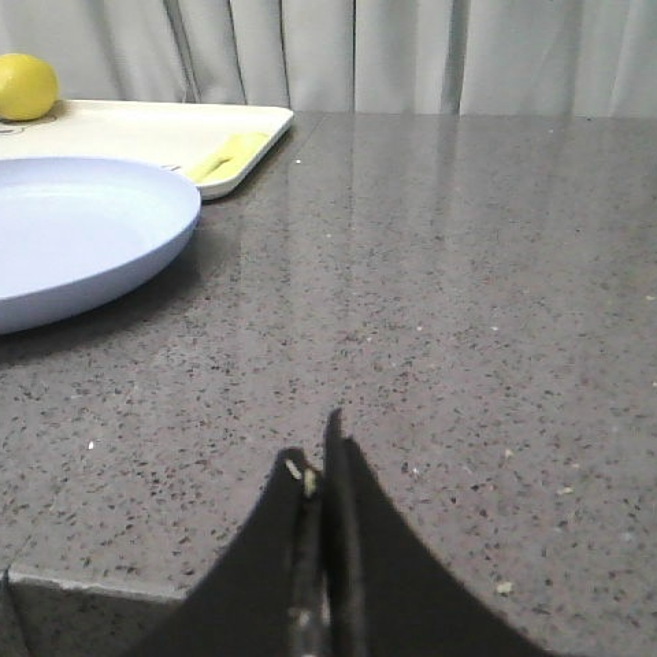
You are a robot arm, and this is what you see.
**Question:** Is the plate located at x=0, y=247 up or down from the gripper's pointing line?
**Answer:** down

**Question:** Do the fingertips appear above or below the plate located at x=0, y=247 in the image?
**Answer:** below

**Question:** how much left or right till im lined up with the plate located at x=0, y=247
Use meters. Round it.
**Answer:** 0.18 meters left

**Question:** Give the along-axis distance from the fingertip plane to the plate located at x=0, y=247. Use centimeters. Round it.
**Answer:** 28 centimeters

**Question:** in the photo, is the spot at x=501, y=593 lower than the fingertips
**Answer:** yes

